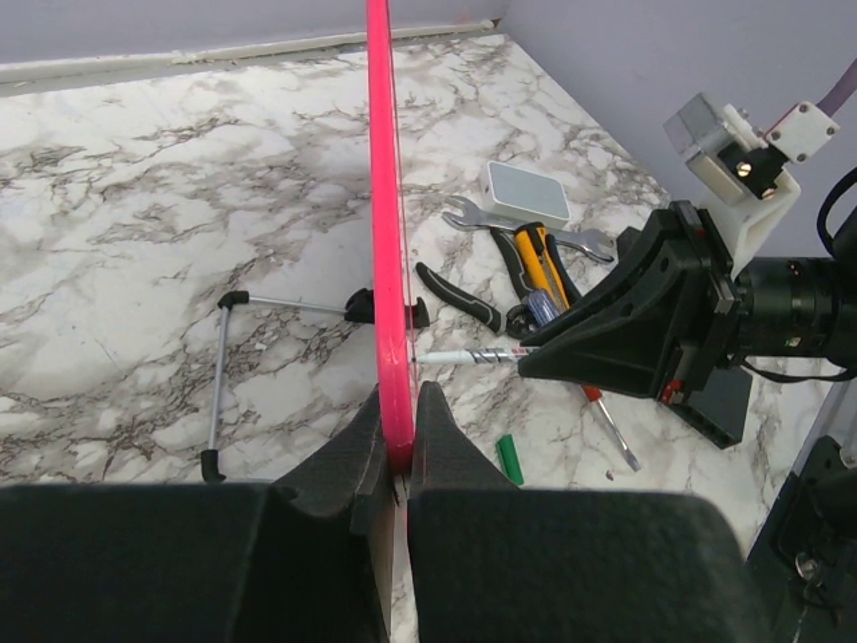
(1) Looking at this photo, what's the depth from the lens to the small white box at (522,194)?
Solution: 59.8cm.
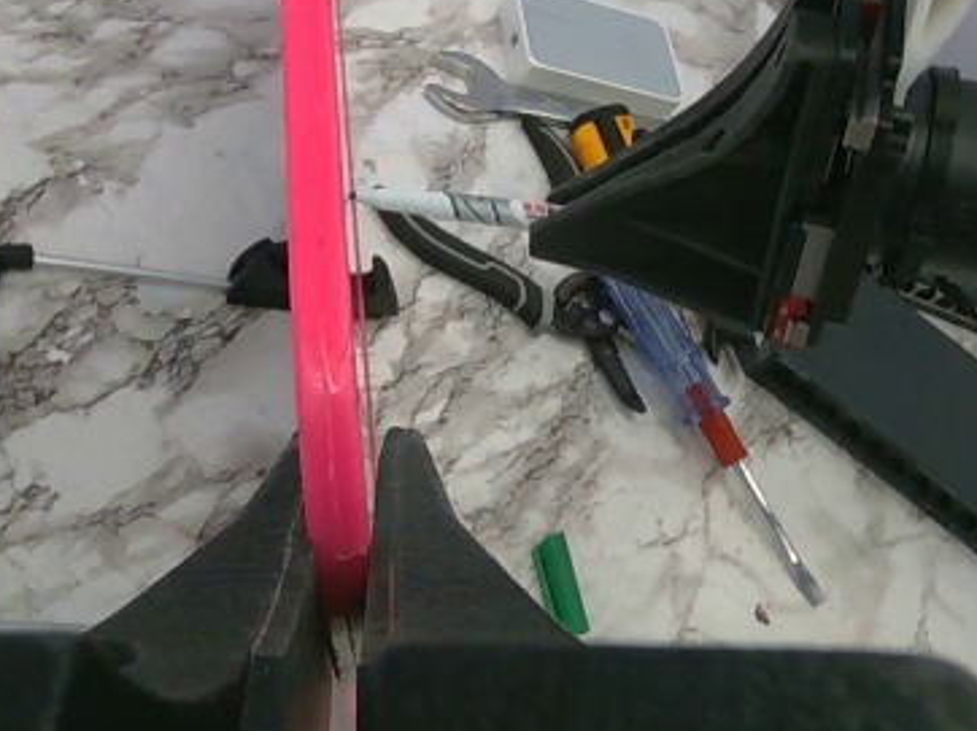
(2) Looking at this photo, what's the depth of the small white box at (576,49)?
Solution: 59.5cm.
